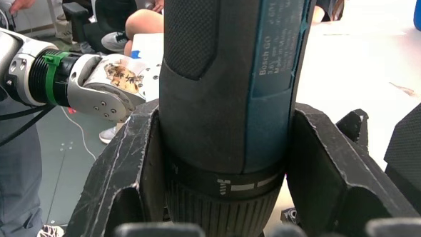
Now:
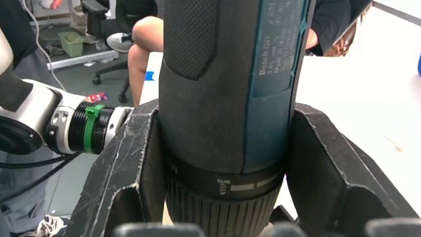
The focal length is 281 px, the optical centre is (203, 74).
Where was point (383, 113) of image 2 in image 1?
[386, 64]
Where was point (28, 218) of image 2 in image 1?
[24, 229]
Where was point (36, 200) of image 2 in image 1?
[31, 209]
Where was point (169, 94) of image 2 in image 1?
on the gripper
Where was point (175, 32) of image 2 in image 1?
on the gripper
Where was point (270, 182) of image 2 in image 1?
on the gripper
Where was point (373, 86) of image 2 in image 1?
[371, 43]
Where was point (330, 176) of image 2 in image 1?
on the gripper
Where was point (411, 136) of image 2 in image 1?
[419, 81]
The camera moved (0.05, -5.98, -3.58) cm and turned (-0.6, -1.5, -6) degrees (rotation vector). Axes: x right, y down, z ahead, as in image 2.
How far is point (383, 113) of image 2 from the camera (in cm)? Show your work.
In image 1: (386, 64)
Lens distortion: small
Corrected for the turn = (386, 64) rotated by (0.6, 1.5, 6) degrees = (397, 81)
Disparity in y = 81 - 113 = -32 px
Pixels from centre = 81 - 74 = 7 px
Depth = (focal length * move down - pixels from centre * move ahead) / disparity = (281 * (-5.98) - 7 * (-3.58)) / (-32) = (-1680.38 - (-25.06)) / (-32) = -1655.32 / (-32) = 51.7 cm
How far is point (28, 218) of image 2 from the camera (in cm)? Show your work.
In image 1: (24, 229)
Lens distortion: too large to triangulate
Depth by eye: about 87.8 cm
